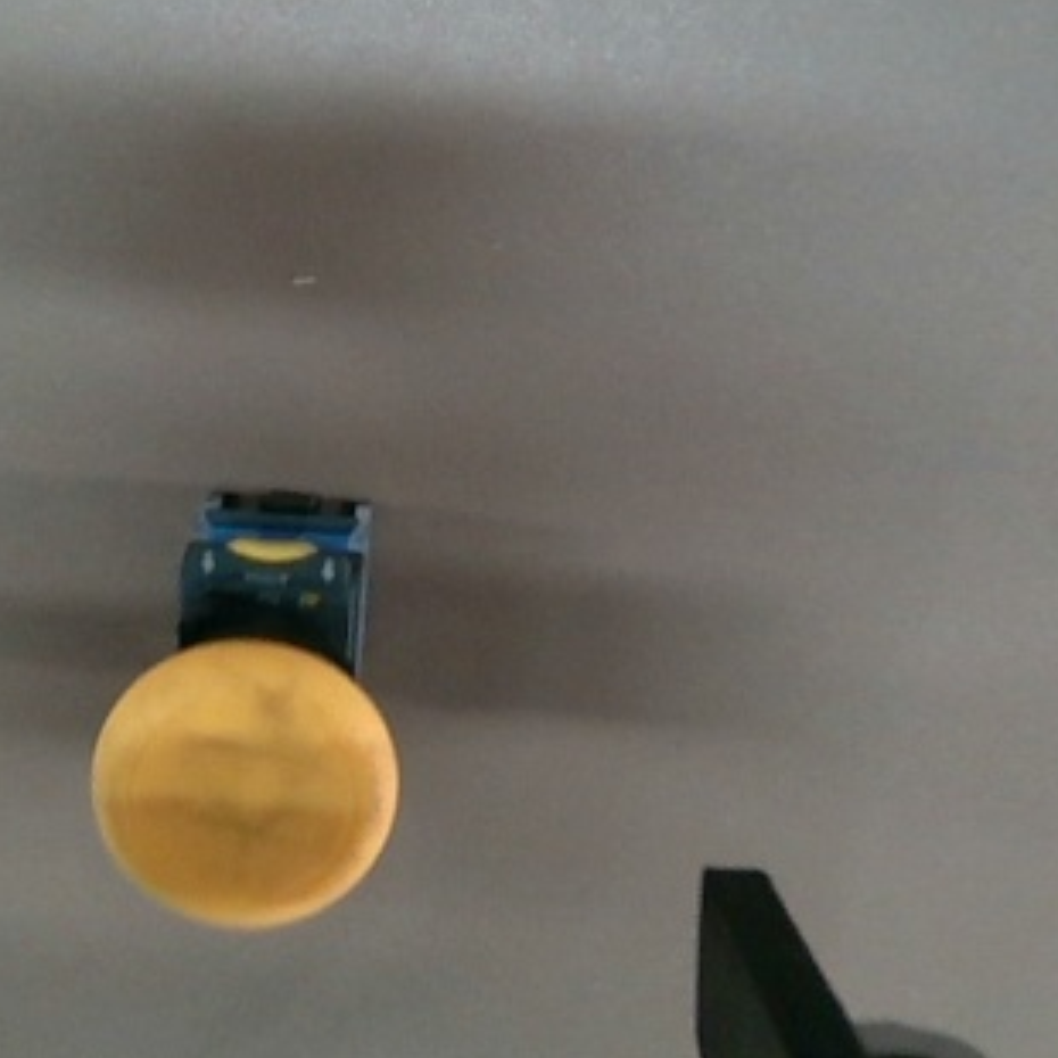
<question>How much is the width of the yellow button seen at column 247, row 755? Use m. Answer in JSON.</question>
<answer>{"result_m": 0.038}</answer>
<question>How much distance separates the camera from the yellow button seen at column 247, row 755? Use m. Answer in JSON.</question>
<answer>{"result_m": 0.164}</answer>
